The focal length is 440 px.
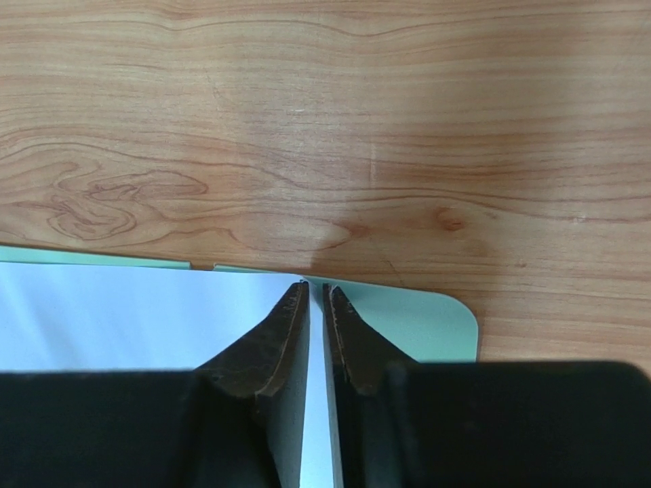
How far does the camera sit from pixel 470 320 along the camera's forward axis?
0.468 ft

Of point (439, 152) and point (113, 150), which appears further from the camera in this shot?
point (113, 150)

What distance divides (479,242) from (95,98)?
0.133m

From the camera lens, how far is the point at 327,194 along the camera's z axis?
13.7 centimetres

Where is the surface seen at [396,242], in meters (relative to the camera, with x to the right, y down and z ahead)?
(0.022, -0.001, 0.137)

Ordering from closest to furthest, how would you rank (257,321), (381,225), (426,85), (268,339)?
(268,339), (426,85), (381,225), (257,321)

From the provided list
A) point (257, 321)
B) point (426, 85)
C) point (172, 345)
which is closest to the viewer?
point (426, 85)

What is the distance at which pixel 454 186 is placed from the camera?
0.407 ft

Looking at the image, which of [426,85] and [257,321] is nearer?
[426,85]

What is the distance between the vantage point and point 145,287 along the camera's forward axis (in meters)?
0.180

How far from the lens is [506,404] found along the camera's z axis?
0.032 m

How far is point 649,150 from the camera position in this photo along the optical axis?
10.6 cm

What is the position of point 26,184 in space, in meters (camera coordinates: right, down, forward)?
(-0.121, -0.024, 0.173)

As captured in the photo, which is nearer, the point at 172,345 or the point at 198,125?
the point at 198,125

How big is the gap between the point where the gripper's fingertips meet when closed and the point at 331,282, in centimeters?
0.6

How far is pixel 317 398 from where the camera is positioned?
7.14 inches

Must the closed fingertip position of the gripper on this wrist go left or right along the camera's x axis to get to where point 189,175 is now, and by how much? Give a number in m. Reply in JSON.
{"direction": "left", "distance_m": 0.043}

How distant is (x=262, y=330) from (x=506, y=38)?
0.090 meters

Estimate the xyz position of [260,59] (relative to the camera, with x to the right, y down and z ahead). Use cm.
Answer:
(-1.8, -5.2, 12.3)

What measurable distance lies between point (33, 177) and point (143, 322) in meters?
0.074

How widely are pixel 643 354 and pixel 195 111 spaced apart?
0.155 m

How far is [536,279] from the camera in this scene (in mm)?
130

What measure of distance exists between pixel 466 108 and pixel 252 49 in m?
0.061

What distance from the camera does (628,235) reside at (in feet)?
0.383

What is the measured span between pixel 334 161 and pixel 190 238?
6.5cm

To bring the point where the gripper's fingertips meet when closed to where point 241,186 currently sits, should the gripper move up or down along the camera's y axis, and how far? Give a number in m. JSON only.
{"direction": "up", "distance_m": 0.036}

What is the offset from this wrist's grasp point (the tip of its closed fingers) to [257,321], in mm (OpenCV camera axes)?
(-24, 14, 21)
